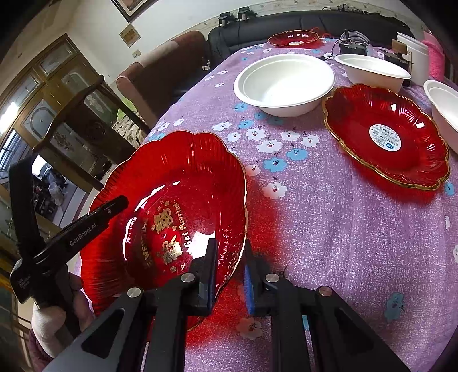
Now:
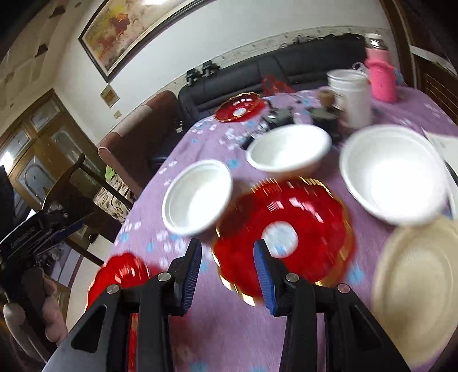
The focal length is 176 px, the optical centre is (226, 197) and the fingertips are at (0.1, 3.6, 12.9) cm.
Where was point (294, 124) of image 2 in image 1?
[371, 55]
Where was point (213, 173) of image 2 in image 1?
[301, 65]
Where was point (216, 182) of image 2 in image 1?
[308, 71]
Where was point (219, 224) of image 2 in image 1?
[324, 103]
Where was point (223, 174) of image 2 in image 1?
[318, 65]
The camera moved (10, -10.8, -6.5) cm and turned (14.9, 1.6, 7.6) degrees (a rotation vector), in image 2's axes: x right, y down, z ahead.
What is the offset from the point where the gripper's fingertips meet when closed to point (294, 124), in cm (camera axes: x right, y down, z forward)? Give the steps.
In image 1: (371, 55)
Lens distortion: too large to triangulate
Depth ≈ 28.2 cm
Right of the camera ≈ 12.4 cm
Down from the camera ≈ -13.2 cm
From the fingertips = (right, down, depth) - fingertips = (12.4, -13.2, 28.2) - (0.1, 3.6, 12.9) = (12.3, -16.8, 15.3) cm
Would closing now pinch that exact spot? no
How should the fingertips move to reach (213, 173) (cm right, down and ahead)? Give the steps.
In image 1: (301, 65)
Lens distortion: too large to triangulate
Depth ≈ 29.6 cm
Right of the camera = (x - centre x) * depth / focal length = (213 - 226) * 29.6 / 176 = -2.2 cm
Down from the camera = (y - centre y) * depth / focal length = (173 - 197) * 29.6 / 176 = -4.0 cm
From the fingertips = (right, down, depth) - fingertips = (-2.2, -4.0, 29.6) - (0.1, 3.6, 12.9) = (-2.3, -7.6, 16.7) cm
Would closing now pinch that exact spot? no
